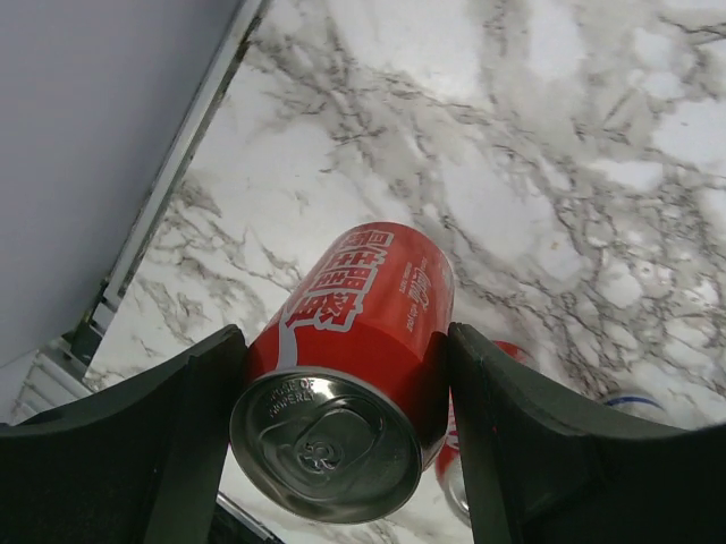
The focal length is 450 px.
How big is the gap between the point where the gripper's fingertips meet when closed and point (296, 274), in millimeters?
190

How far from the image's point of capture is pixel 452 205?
0.292 metres

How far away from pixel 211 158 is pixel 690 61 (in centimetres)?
30.3

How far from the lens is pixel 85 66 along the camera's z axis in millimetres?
246

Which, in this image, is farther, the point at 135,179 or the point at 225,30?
the point at 135,179

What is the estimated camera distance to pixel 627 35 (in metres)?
0.244

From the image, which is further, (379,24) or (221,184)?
(221,184)

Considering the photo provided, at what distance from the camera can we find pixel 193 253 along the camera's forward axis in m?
0.349

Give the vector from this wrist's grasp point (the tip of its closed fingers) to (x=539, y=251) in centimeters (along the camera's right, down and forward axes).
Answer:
(11.8, -3.6, 13.7)

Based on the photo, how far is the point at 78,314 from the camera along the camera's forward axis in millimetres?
415

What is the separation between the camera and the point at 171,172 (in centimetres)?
34.1

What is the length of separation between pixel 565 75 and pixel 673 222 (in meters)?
0.109

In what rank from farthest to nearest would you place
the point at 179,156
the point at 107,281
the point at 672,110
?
1. the point at 107,281
2. the point at 179,156
3. the point at 672,110

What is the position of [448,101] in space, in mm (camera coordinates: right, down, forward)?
(51, -110, 275)

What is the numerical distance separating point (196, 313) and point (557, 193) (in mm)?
284

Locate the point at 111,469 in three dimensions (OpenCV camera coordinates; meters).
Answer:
(-0.039, 0.029, 0.067)

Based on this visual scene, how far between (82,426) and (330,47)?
0.907ft

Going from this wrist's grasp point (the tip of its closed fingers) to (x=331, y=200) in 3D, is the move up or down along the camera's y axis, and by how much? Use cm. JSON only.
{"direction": "up", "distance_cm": 7.3}

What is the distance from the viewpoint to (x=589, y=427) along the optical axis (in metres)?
0.064

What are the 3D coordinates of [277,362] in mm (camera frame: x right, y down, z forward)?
(-23, 21, 113)

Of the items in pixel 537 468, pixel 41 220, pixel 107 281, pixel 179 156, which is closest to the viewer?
pixel 537 468

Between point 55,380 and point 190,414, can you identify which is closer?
point 190,414

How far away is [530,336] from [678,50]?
18.5 centimetres

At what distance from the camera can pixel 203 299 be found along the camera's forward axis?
35.8 centimetres

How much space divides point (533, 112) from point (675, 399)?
0.208m

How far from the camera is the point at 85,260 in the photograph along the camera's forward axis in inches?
14.45

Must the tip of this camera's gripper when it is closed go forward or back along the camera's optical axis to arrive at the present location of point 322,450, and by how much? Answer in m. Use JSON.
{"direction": "back", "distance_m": 0.032}
